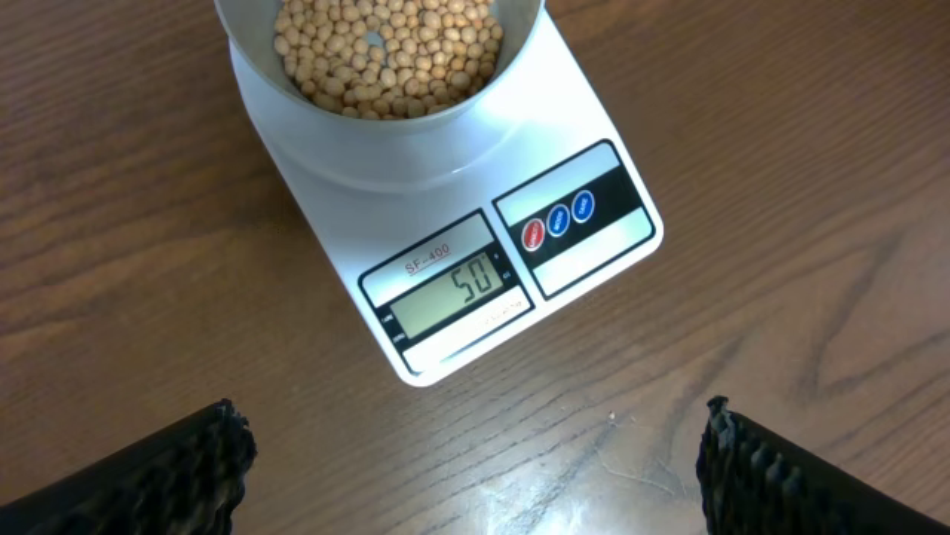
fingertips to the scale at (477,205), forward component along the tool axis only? 14.9 centimetres
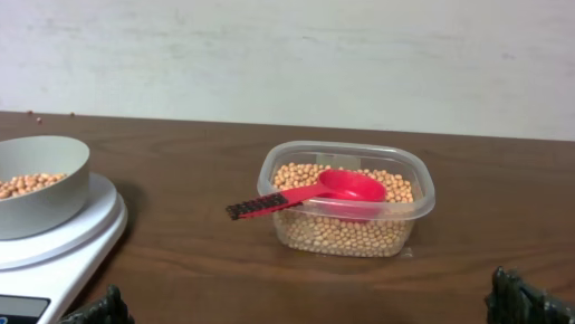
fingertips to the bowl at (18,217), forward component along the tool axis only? 17.1 centimetres
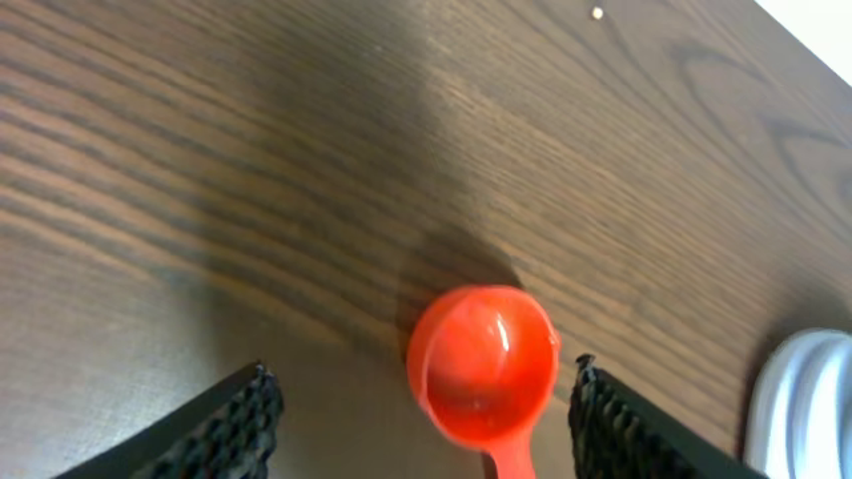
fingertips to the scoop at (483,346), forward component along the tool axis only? 8.8 centimetres
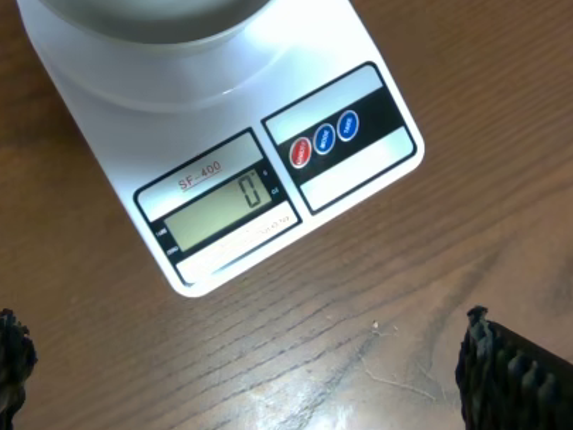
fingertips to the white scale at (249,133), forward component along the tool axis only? 14.7 centimetres
